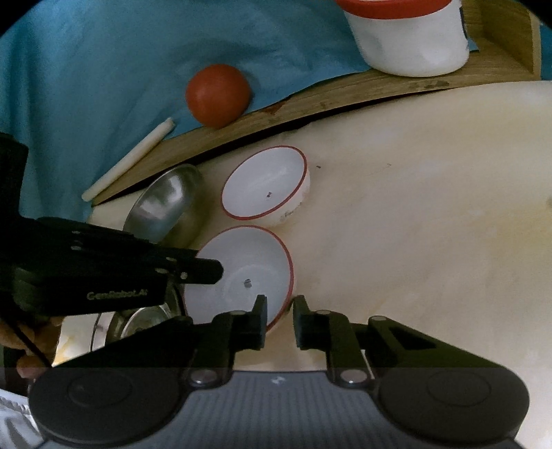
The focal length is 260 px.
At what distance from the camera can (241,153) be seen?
30.4cm

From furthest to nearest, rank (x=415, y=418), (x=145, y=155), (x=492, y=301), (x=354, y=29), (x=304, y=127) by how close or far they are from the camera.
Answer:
(x=145, y=155), (x=304, y=127), (x=354, y=29), (x=492, y=301), (x=415, y=418)

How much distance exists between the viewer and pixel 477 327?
0.113 metres

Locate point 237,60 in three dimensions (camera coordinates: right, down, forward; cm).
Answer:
(-4.7, -20.2, 22.9)

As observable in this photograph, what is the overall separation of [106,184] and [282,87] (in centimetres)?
32.4

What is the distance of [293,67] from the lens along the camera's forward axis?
0.756ft

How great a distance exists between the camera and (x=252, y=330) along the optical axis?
0.309 feet

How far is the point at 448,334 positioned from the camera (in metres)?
0.121

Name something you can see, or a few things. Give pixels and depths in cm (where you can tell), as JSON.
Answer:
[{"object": "shiny steel dish", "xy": [138, 321]}, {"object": "steel bowl", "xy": [166, 204], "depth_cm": 25.9}]

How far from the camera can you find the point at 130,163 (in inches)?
13.10

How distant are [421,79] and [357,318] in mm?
204

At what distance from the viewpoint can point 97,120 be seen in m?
0.281

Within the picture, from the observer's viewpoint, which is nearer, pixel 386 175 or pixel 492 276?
pixel 492 276

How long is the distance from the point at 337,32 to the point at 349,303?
0.258m

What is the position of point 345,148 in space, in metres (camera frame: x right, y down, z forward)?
(0.065, -0.095, 0.239)

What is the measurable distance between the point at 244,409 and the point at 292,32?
0.953 ft

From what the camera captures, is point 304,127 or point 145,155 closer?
point 304,127

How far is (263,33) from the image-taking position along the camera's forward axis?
19.5 cm
